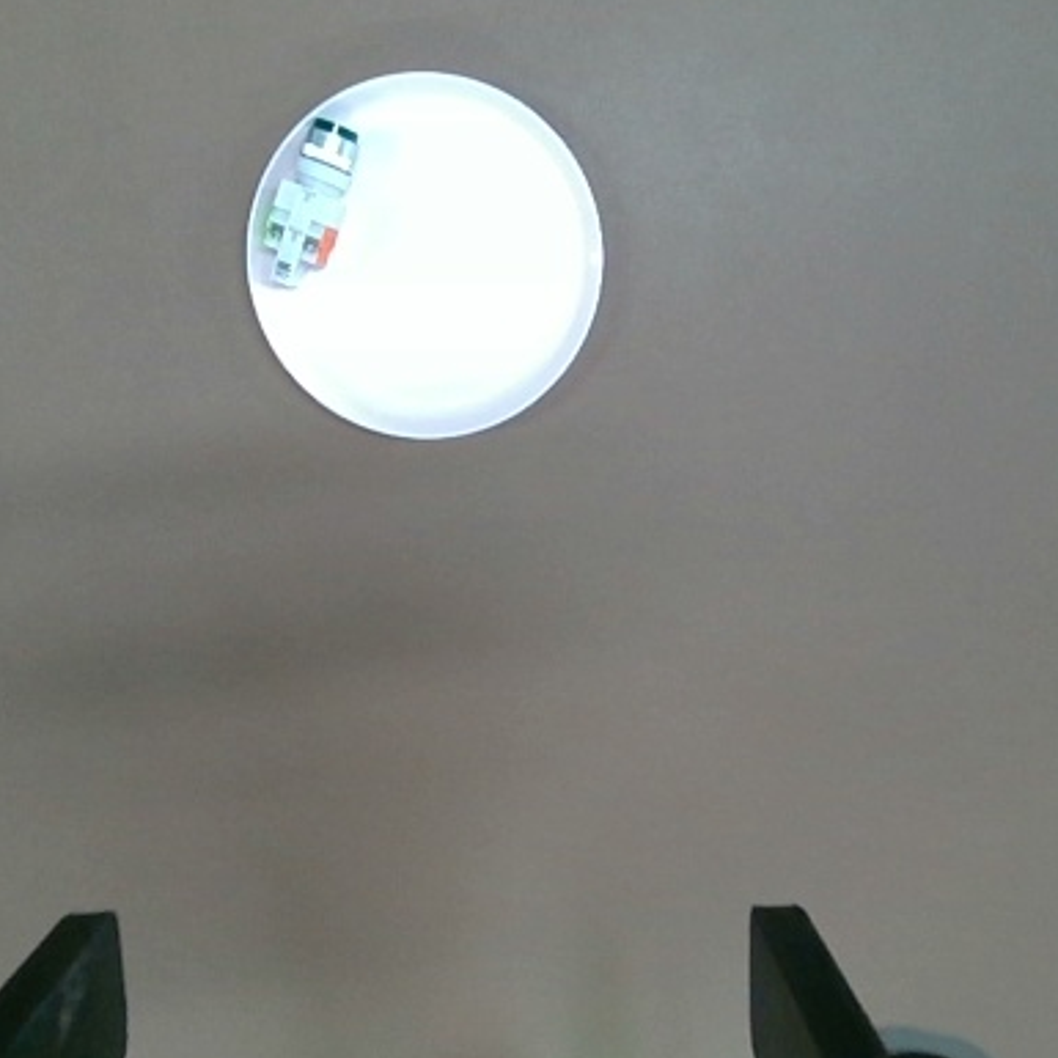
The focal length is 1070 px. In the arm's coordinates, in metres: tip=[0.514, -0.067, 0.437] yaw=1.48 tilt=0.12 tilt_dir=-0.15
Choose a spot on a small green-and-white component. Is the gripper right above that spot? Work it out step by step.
Small green-and-white component: pixel (303, 210)
Going straight down, the gripper lands at: (484, 465)
Offset right in the image: about -0.087 m
Offset up in the image: about 0.135 m
Image right, in the arm's axes = (cos(yaw), sin(yaw)) = (cos(1.48), sin(1.48)) = (0.091, 0.996)
Image up, in the arm's axes = (-sin(yaw), cos(yaw)) = (-0.996, 0.091)
Move = offset right * image right + offset up * image up = -0.087 * (0.091, 0.996) + 0.135 * (-0.996, 0.091) = (-0.142, -0.074) m
New position = tip + move = (0.514, -0.067) + (-0.142, -0.074) = (0.372, -0.141) m
Length of the move = sqrt((-0.142)^2 + (-0.074)^2) = 0.160 m
Lined up (within 0.02 m)? 0.160 >= 0.02, so no
